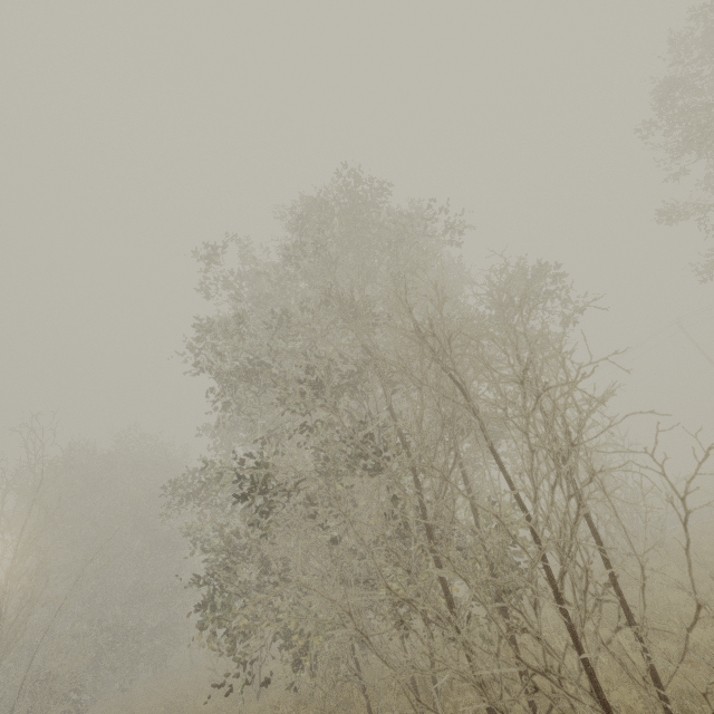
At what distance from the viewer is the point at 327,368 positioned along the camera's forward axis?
7625 mm

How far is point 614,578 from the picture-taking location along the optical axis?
430 cm

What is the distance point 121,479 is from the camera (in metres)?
24.9

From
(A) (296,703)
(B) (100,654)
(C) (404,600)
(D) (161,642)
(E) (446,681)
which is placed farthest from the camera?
(D) (161,642)

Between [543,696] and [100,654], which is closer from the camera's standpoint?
[543,696]

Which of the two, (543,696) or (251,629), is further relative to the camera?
(251,629)

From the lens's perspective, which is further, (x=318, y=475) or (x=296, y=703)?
(x=296, y=703)

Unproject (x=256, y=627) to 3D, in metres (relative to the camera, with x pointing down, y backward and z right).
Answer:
(6.90, -9.10, -2.57)

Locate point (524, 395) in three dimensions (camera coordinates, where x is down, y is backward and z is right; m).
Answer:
(0.48, -4.46, 2.10)

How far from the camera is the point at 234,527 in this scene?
13797 mm

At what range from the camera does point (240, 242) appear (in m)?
14.3

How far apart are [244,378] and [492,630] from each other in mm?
10362

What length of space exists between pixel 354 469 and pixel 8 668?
2285cm

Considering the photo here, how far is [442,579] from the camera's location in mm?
5527

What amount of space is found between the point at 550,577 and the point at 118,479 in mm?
29530

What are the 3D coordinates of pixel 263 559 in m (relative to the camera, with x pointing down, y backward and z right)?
(5.60, -9.87, -2.57)

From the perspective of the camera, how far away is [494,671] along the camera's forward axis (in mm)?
3611

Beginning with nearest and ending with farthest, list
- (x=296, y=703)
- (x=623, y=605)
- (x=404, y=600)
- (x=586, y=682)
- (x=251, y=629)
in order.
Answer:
(x=623, y=605) < (x=404, y=600) < (x=586, y=682) < (x=251, y=629) < (x=296, y=703)

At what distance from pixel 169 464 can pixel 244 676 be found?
24.3m

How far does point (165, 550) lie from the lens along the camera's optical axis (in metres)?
23.0

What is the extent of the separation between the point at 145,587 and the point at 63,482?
8.55 meters

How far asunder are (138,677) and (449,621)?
3113 cm

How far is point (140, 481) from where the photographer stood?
1061 inches
